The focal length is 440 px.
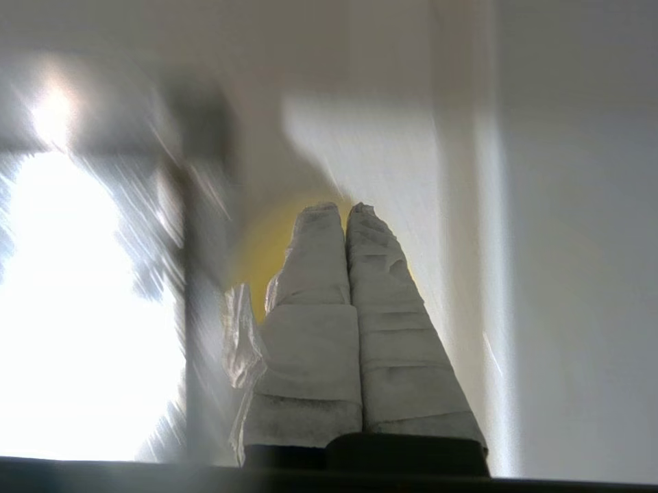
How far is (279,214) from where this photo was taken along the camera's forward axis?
303 millimetres

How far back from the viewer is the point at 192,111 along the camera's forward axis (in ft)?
0.943

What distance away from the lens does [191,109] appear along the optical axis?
287mm

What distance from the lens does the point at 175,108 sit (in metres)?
0.285

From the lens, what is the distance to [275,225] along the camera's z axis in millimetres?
304

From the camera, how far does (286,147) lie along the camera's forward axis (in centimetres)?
30.2

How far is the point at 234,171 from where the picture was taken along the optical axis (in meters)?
0.294
